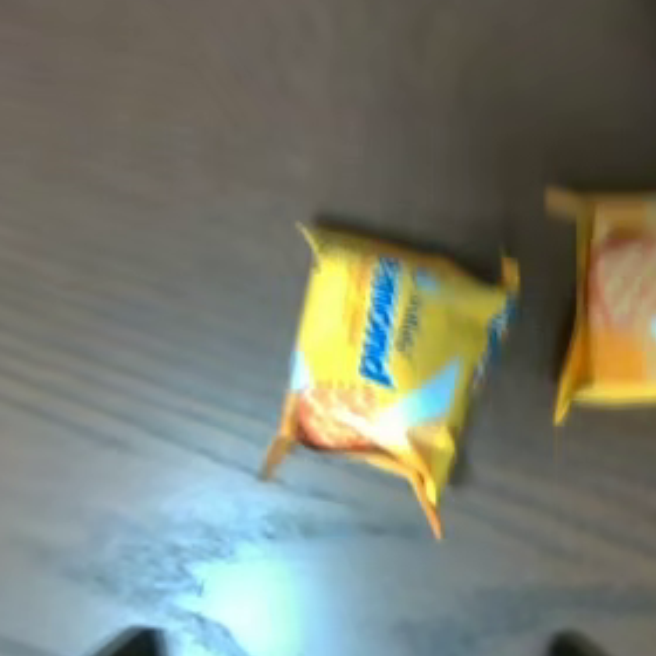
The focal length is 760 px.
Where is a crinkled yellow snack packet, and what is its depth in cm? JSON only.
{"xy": [401, 317], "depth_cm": 18.6}
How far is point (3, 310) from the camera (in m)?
0.228
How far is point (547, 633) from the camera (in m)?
0.220
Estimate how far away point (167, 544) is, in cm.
22.9
